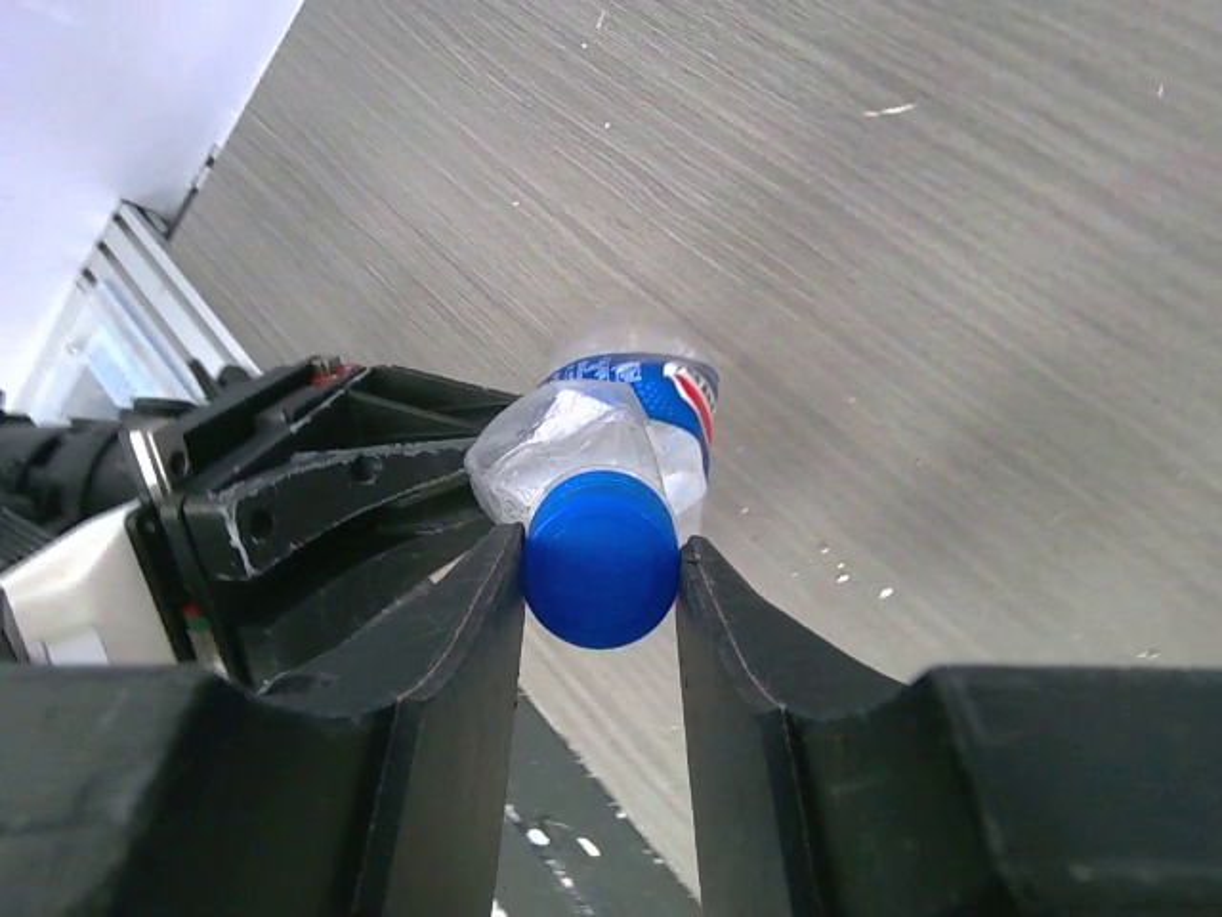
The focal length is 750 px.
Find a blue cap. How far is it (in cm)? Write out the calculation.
Pixel: (600, 554)
Opposite edges: (600, 472), (600, 648)
Span in pixels = 648 - 472 = 176 px
True span ≈ 3.3 cm
Depth = focal length · true span / span in pixels = 750 · 3.3 / 176 = 14.1 cm
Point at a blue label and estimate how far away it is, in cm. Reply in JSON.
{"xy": [676, 390], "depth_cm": 23.1}
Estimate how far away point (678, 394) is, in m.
0.230
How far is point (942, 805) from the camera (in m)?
0.039
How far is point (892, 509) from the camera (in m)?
0.361
